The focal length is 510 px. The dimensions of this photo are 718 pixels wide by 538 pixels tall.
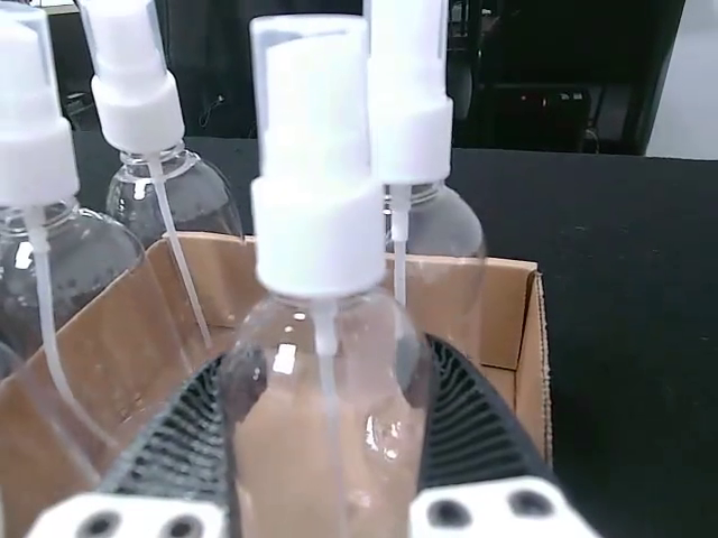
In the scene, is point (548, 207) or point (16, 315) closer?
point (16, 315)

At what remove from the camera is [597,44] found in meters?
1.510

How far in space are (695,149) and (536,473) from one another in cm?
190.8

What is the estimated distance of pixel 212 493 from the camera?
83 mm

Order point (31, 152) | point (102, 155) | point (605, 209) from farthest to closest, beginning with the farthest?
1. point (102, 155)
2. point (605, 209)
3. point (31, 152)

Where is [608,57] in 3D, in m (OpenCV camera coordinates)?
(0.764, -0.614, 1.533)

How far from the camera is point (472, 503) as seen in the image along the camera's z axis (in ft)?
0.252

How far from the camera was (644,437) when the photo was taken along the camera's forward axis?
17.1 cm

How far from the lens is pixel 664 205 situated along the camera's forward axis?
0.279m

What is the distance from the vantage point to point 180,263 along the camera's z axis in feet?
0.531

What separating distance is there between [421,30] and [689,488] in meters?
0.157

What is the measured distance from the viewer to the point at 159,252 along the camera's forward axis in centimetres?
15.7

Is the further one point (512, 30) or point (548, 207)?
point (512, 30)

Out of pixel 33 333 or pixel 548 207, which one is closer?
pixel 33 333

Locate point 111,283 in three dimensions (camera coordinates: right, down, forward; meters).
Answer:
(-0.065, 0.006, 0.138)

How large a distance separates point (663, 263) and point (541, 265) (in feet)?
0.179

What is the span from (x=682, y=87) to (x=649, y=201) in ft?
5.216

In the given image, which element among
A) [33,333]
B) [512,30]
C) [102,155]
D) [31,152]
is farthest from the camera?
[512,30]

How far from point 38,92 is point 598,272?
0.749 feet

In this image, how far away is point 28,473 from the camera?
154 mm

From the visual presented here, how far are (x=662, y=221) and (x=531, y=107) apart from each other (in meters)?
1.472

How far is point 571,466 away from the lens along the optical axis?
166 millimetres

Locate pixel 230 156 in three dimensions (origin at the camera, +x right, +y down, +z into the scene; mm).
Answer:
(-95, -81, 392)
